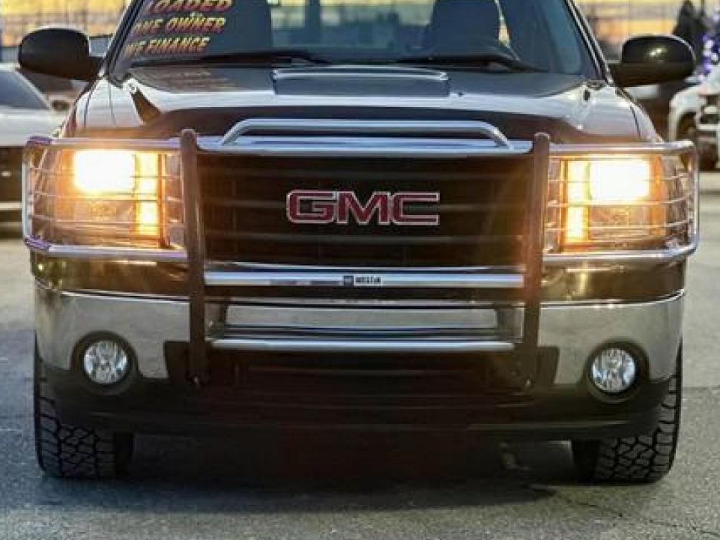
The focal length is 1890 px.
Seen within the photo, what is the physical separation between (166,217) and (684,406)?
2.93m

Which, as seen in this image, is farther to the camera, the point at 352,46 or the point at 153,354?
the point at 352,46

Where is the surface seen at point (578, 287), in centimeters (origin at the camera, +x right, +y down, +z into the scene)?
(61, 5, 531)

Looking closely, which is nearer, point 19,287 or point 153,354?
point 153,354

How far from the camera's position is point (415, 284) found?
17.1 feet

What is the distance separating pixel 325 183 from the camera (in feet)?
17.2

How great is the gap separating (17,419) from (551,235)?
264 centimetres

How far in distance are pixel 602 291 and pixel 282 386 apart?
3.10 feet

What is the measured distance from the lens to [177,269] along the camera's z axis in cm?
524

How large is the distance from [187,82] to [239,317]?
1061 mm

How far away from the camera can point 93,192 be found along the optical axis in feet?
17.6

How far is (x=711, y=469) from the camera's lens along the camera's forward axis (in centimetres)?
624

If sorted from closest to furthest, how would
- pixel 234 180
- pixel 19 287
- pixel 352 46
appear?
pixel 234 180 → pixel 352 46 → pixel 19 287

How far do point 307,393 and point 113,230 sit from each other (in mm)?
720

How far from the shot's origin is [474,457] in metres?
6.36

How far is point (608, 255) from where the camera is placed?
210 inches

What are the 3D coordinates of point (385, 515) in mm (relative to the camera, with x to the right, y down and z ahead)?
(74, 714, 5501)

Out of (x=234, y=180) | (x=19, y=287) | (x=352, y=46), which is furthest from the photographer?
(x=19, y=287)

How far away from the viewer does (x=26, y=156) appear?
5.65 metres

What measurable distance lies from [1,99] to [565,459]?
11816 mm

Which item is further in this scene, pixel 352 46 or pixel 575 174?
pixel 352 46

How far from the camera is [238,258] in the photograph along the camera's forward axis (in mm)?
5285

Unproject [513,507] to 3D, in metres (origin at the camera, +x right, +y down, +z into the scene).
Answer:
(0.46, 0.71, 5.65)
